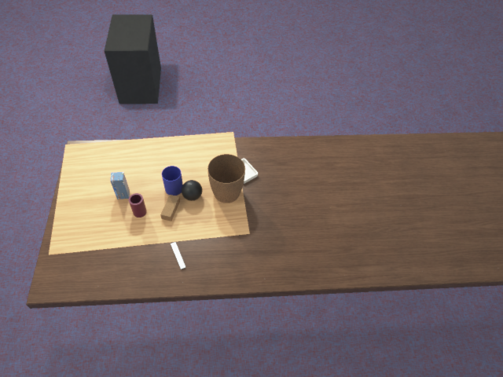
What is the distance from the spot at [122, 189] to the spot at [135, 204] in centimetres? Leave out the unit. 7.7
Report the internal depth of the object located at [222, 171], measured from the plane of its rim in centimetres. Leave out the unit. 10.3
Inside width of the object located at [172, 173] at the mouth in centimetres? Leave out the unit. 4.9
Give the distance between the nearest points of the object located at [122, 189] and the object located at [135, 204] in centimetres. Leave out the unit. 3.7
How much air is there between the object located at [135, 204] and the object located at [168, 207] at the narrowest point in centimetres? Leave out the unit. 4.5
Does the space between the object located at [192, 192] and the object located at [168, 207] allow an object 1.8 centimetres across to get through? no
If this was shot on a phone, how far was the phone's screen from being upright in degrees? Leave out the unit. 54
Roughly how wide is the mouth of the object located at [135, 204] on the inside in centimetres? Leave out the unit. 2.8
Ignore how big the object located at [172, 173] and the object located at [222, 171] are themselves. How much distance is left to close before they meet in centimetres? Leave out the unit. 7.5
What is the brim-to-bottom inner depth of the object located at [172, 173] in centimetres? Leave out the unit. 6.5
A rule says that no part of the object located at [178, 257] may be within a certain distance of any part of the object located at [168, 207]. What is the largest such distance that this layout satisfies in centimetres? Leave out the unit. 6.5
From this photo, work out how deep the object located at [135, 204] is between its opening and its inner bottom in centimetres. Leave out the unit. 5.5
